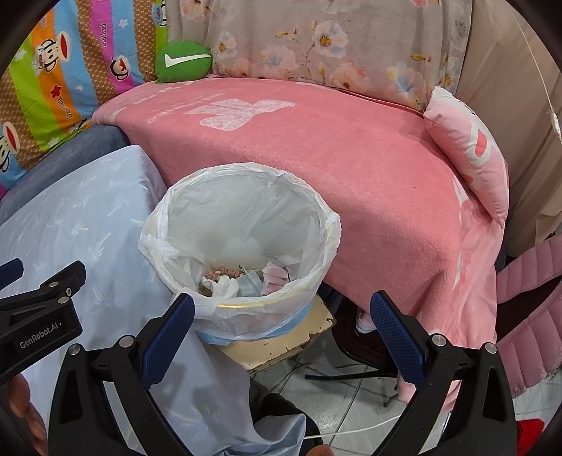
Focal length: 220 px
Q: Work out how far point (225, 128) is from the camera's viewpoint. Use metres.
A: 0.398 metres
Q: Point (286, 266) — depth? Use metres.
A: 0.431 metres
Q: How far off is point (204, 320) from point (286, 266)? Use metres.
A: 0.255 metres
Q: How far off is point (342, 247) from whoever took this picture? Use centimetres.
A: 34.5 centimetres
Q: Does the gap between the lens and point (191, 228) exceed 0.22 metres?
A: yep
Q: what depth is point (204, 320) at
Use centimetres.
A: 19.2 centimetres
